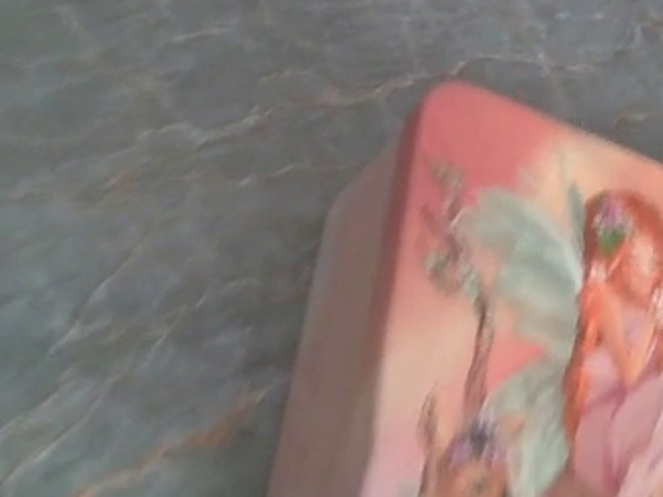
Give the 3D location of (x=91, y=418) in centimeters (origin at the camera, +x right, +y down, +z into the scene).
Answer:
(-7.2, 5.1, 24.9)

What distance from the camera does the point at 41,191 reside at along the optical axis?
0.265m

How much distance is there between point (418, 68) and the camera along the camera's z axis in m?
0.334

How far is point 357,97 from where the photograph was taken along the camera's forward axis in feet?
1.044

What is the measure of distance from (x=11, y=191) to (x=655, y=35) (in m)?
0.309

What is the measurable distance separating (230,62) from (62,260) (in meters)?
0.097

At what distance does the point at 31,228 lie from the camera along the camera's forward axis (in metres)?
0.260

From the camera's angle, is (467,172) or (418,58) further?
(418,58)

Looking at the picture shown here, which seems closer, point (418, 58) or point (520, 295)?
point (520, 295)

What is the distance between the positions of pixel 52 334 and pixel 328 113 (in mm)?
129

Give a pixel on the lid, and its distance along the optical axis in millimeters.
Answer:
(582,440), 206 millimeters

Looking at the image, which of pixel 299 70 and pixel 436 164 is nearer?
pixel 436 164

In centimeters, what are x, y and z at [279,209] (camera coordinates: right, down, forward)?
(-1.8, -1.4, 29.2)

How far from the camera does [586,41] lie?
375mm

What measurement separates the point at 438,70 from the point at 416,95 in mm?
18

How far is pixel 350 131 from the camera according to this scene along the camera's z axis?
31.3 cm

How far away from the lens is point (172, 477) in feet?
0.824

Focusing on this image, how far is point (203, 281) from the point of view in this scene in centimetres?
27.4
